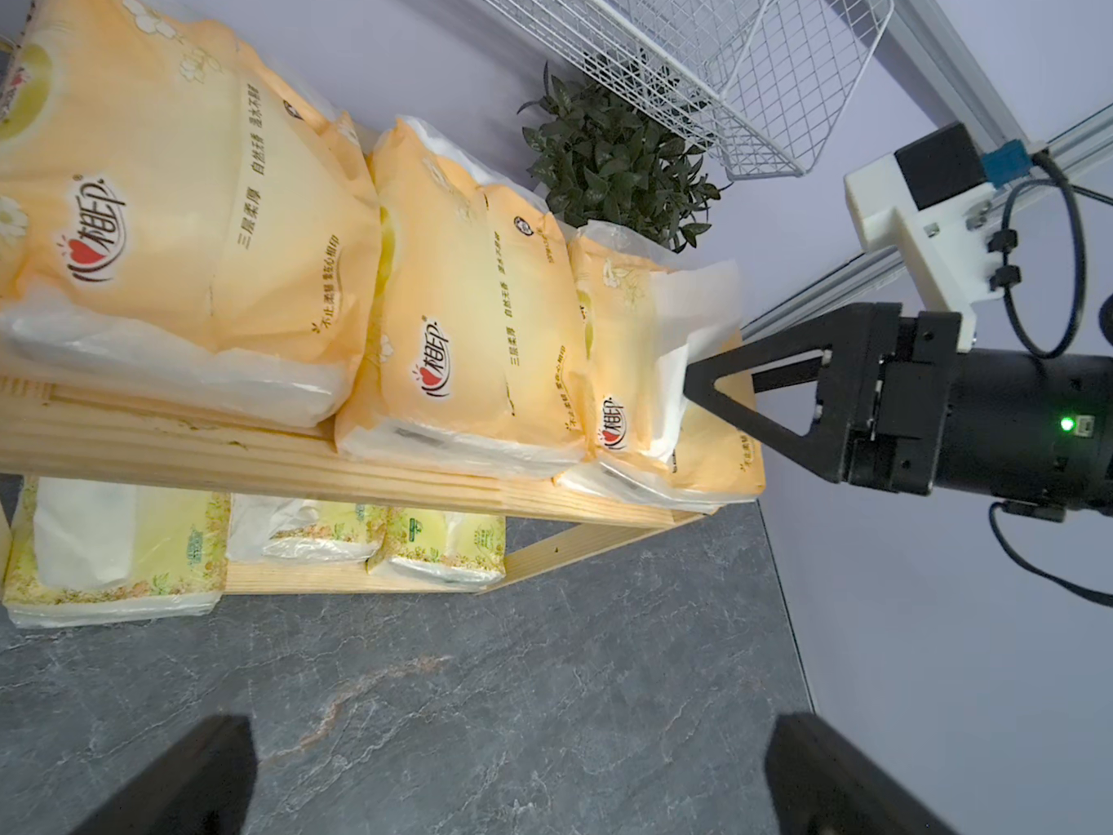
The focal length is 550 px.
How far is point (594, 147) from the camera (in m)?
0.46
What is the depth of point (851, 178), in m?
0.24
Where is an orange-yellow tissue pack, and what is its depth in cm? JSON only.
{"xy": [164, 256], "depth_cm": 15.1}
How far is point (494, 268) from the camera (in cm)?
22.1
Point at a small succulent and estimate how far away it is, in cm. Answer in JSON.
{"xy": [616, 167], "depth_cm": 44.0}
